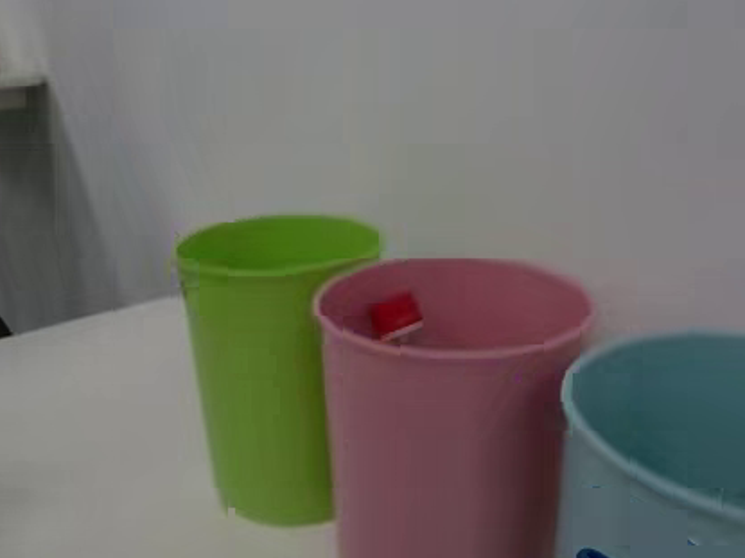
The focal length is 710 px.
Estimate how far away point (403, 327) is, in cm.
48.1
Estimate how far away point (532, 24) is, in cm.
48.6
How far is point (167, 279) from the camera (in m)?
1.215
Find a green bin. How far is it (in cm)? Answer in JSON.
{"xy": [268, 366], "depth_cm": 52.1}
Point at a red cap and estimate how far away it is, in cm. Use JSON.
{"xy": [397, 318], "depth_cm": 48.1}
